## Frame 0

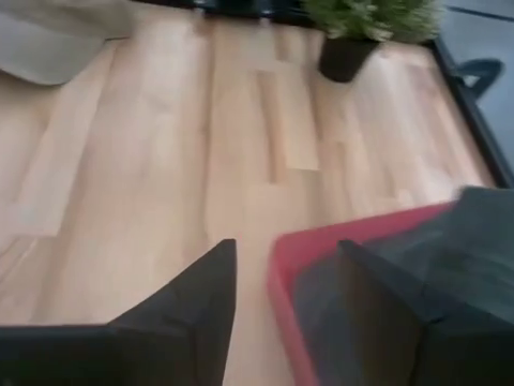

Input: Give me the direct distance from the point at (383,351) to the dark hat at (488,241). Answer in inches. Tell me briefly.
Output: About 6.7 in apart.
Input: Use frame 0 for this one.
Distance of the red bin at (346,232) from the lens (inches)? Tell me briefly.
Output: I'd say 13.2 in.
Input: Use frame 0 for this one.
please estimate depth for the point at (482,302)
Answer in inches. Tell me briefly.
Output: Maybe 8.0 in.
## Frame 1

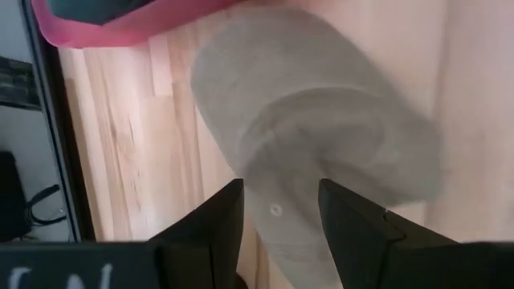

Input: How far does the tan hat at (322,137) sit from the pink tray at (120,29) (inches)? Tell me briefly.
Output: Close to 7.3 in.
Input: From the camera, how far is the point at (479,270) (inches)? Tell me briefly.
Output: 1.5 in from the camera.
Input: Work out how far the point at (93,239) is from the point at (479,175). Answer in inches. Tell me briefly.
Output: My estimate is 17.4 in.
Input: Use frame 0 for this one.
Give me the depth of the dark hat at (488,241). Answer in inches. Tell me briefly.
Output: Its depth is about 8.1 in.
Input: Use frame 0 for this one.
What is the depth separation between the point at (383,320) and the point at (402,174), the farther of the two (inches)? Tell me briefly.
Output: Estimated 14.9 in.
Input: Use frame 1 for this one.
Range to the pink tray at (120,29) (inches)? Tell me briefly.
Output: Estimated at 8.4 in.
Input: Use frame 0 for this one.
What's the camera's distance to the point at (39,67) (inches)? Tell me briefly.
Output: 16.4 in or so.
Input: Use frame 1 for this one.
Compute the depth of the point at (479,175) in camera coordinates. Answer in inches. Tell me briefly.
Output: Maybe 7.7 in.
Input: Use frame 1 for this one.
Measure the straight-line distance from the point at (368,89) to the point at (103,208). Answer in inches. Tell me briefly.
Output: Roughly 13.7 in in a straight line.
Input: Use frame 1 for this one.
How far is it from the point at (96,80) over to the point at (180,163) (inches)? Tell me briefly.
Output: Around 5.5 in.
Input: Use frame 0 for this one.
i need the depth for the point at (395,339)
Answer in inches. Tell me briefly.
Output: Depth: 2.8 in.
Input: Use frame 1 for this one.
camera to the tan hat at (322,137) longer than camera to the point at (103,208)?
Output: no
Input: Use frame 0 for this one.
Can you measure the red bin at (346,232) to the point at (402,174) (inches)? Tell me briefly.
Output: The distance is about 6.7 in.
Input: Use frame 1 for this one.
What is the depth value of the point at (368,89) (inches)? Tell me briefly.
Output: Close to 7.0 in.
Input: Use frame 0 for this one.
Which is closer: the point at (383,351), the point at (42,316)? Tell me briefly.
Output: The point at (383,351), it seems.
